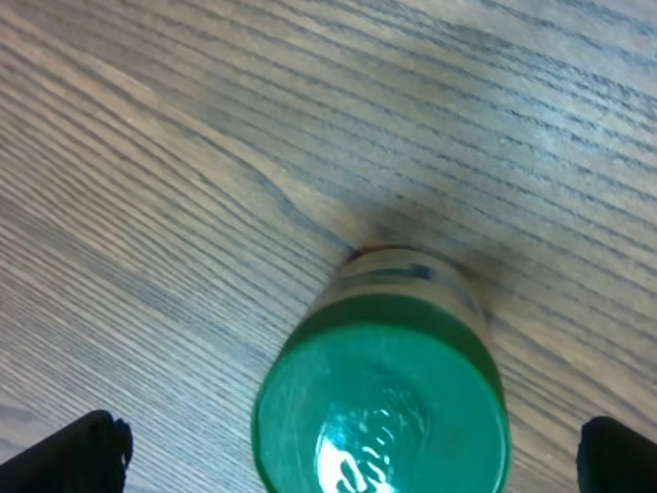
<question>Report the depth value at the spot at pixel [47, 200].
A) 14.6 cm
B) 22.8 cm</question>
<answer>B</answer>
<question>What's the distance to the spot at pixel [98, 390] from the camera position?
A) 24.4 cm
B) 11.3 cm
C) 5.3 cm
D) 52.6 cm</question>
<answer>A</answer>
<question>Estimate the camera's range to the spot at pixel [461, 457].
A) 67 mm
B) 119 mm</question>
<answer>B</answer>
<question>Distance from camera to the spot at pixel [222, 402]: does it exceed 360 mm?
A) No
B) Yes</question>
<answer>A</answer>
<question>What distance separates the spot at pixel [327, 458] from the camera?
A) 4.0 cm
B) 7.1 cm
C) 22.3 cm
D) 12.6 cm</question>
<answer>D</answer>
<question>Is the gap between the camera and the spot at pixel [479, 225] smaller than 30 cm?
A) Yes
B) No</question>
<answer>A</answer>
